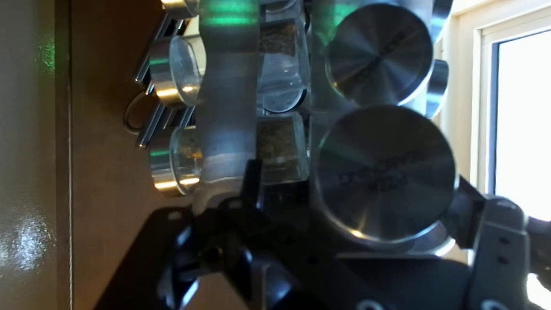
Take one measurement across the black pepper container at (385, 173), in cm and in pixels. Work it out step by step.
Actual size ≈ 4.6 cm
Edges: (314, 175), (455, 175)
Size in pixels = 455 − 314 = 141 px
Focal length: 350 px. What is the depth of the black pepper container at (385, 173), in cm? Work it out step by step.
Distance from the camera = focal length × actual size ÷ size in pixels = 350 × 4.6 ÷ 141 = 11.4 cm
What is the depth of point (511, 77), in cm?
53.4
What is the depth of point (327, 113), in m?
0.200
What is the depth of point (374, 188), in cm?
11.9
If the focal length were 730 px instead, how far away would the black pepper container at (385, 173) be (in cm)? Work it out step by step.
Distance from the camera = focal length × actual size ÷ size in pixels = 730 × 4.6 ÷ 141 = 23.8 cm
